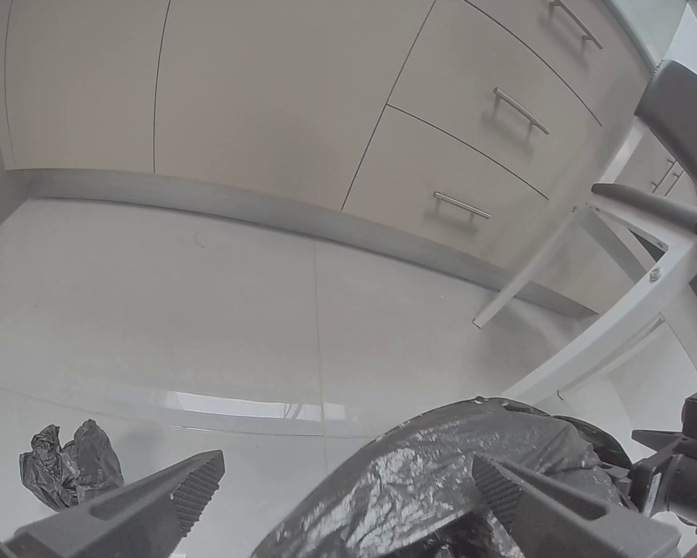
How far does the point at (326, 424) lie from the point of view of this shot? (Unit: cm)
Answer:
33
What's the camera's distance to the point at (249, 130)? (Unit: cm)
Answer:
43
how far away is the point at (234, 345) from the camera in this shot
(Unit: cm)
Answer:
37
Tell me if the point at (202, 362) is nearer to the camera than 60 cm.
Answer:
Yep
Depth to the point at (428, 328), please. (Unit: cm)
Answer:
57
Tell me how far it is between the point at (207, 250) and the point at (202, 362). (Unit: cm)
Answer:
25
